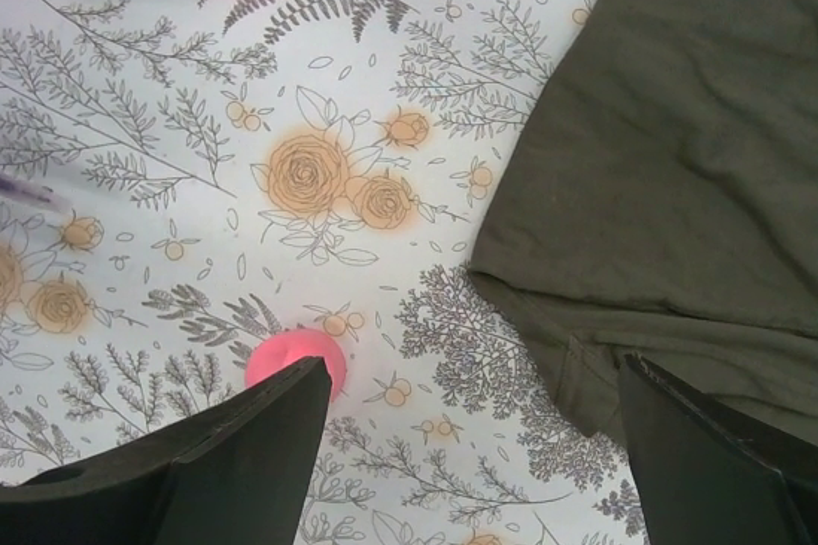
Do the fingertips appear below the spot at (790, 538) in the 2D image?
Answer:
no
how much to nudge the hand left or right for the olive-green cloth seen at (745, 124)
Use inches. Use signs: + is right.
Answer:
5.1
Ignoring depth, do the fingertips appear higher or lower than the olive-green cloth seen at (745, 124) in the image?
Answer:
lower
